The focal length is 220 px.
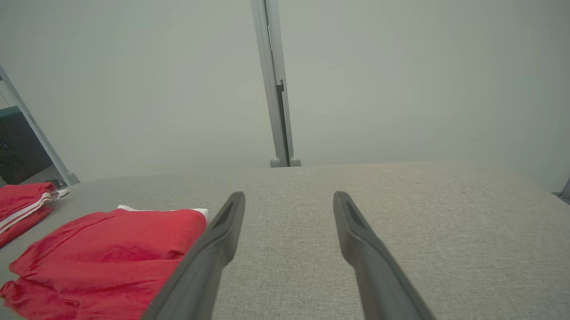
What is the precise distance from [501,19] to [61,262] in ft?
3.141

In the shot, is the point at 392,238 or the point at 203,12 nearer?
the point at 392,238

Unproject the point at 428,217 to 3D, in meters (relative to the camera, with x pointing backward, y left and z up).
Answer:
(-0.290, -0.193, -0.052)

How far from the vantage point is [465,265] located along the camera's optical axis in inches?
8.76

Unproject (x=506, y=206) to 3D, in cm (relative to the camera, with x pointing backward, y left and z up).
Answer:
(-29.4, -31.3, -3.8)

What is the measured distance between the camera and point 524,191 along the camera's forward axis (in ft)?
1.056

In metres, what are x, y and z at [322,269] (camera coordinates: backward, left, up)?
(-0.238, -0.043, -0.099)

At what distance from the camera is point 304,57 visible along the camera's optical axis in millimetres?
628

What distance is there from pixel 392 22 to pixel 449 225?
548mm

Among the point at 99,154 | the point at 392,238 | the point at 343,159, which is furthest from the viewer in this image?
the point at 99,154

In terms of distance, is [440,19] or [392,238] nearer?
[392,238]

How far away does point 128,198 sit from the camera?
435mm

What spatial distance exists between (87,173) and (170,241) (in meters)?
1.063

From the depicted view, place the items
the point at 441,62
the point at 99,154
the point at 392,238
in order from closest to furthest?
the point at 392,238
the point at 441,62
the point at 99,154

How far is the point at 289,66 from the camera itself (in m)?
0.647

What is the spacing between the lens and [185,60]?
67.8 cm

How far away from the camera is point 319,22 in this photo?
0.578 meters

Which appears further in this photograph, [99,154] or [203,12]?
[99,154]

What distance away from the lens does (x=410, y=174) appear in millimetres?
395

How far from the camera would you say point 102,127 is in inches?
33.25

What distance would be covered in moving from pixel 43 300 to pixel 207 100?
66.3cm

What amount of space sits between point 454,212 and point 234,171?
40.2 cm

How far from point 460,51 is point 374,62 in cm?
22.3
